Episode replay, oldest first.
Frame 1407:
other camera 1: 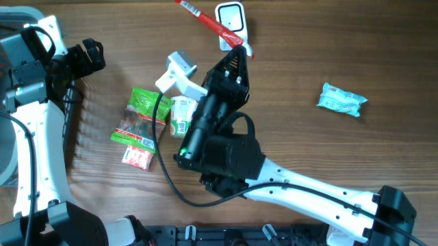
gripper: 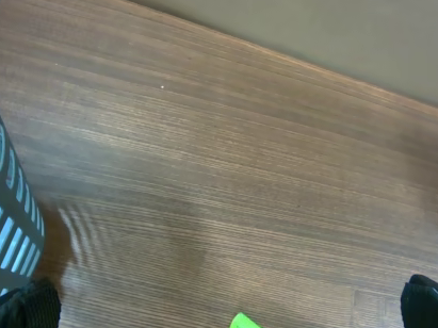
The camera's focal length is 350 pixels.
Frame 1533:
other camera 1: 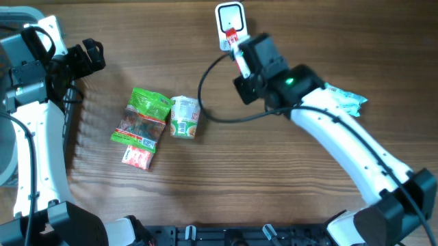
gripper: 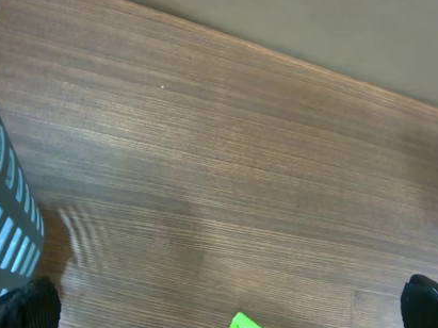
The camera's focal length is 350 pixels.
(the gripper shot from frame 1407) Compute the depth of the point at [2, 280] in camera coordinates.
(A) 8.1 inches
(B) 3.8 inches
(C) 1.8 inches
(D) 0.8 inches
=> A
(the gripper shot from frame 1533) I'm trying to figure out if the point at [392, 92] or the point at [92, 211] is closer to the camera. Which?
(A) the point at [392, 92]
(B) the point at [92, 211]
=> B
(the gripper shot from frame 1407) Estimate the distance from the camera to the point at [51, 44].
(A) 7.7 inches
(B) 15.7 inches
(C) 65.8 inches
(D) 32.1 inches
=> B
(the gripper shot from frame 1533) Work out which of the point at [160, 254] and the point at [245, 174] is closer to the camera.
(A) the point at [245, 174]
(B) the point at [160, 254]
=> B
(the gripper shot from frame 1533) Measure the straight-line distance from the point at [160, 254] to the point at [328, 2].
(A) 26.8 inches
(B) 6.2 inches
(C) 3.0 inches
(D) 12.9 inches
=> D
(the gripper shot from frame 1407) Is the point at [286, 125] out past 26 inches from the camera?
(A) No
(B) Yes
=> A
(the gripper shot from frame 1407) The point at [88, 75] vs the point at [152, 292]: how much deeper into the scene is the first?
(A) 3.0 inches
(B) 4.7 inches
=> A
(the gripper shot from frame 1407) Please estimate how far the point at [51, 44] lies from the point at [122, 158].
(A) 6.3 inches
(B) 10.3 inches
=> A
